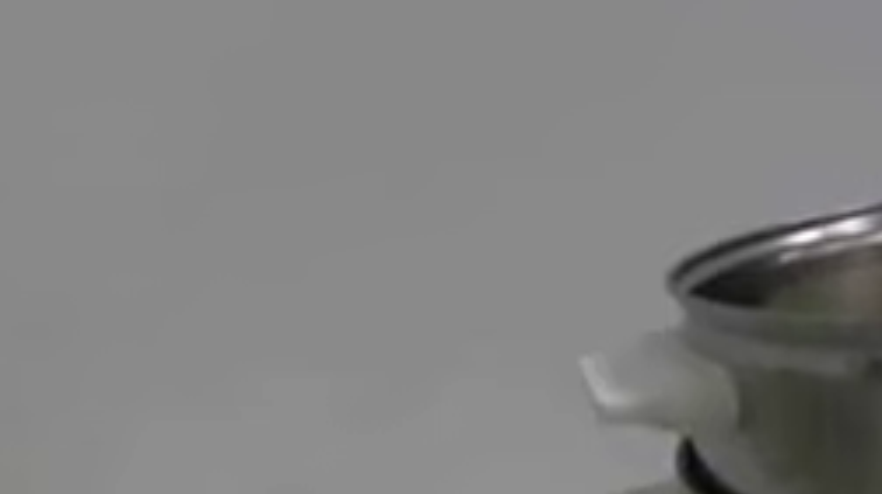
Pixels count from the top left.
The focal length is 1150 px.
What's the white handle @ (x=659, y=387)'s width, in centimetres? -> approximately 5.1 cm
